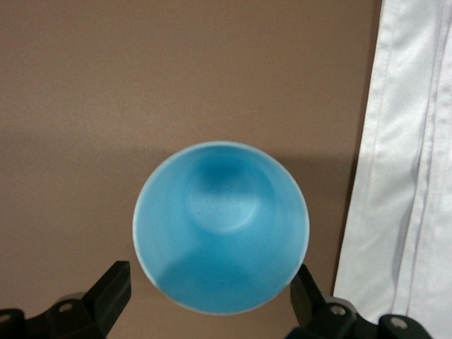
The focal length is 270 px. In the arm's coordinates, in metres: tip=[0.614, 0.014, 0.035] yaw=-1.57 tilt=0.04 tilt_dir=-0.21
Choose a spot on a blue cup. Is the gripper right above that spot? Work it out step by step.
Blue cup: at (222, 220)
Where the gripper would land: (211, 276)
Gap right in the image ≈ 0.006 m
Gap up in the image ≈ 0.026 m
Image right, in the arm's axes = (cos(yaw), sin(yaw)) = (cos(-1.57), sin(-1.57)) = (0.001, -1.000)
Image up, in the arm's axes = (-sin(yaw), cos(yaw)) = (1.000, 0.001)
Move = gap right × image right + gap up × image up = 0.006 × (0.001, -1.000) + 0.026 × (1.000, 0.001) = (0.026, -0.006) m
New position = tip + move = (0.614, 0.014) + (0.026, -0.006) = (0.640, 0.008) m
Distance to move = √(0.026² + (-0.006)²) = 0.027 m
Lined up (within 0.02 m)? 0.027 ≥ 0.02, so no
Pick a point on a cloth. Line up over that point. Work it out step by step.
Cloth: at (394, 270)
Where the gripper would land: (211, 276)
Gap right in the image ≈ 0.134 m
Gap up in the image ≈ -0.014 m (measured parallel to the ground, though from here the point appears above the landing spot)
Image right, in the arm's axes = (cos(yaw), sin(yaw)) = (cos(-1.57), sin(-1.57)) = (0.001, -1.000)
Image up, in the arm's axes = (-sin(yaw), cos(yaw)) = (1.000, 0.001)
Move = gap right × image right + gap up × image up = 0.134 × (0.001, -1.000) + (-0.014) × (1.000, 0.001) = (-0.014, -0.134) m
New position = tip + move = (0.614, 0.014) + (-0.014, -0.134) = (0.600, -0.120) m
Distance to move = √((-0.014)² + (-0.134)²) = 0.135 m
Lined up before the move (within 0.02 m)? 0.135 ≥ 0.02, so no
